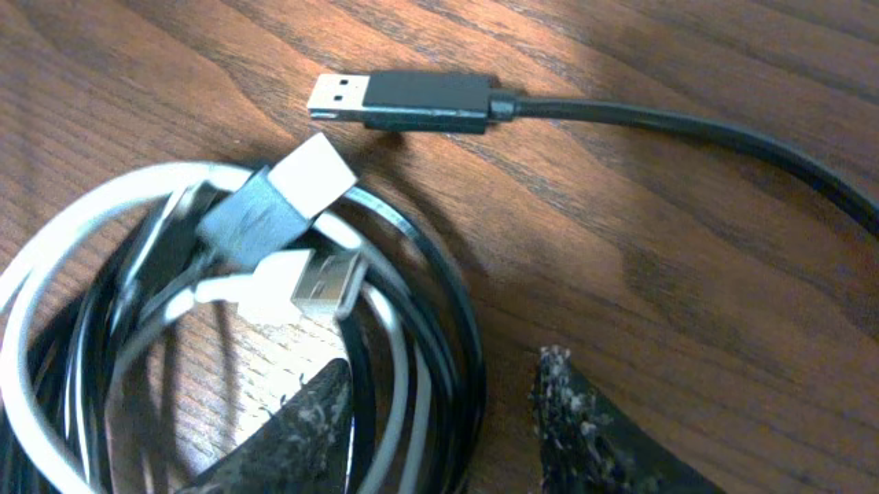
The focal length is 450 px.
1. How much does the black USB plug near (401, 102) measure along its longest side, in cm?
4.5 centimeters.
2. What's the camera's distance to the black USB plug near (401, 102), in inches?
3.8 inches.
